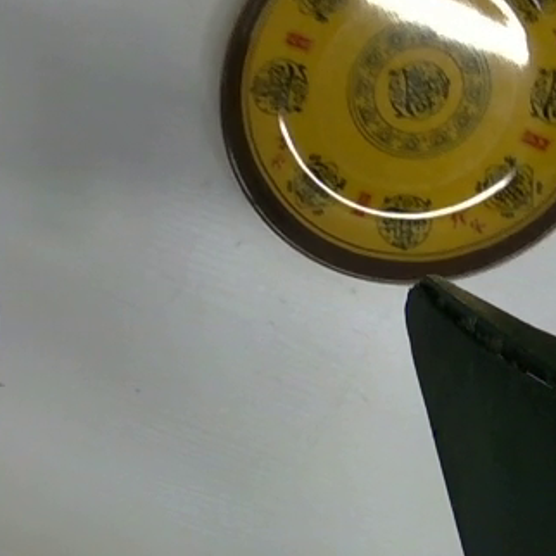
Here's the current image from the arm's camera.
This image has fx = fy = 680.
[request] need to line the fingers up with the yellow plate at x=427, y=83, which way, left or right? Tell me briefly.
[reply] It's right for the yellow plate at x=427, y=83.
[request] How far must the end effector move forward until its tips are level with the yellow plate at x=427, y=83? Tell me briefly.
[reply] Close to 0.121 m.
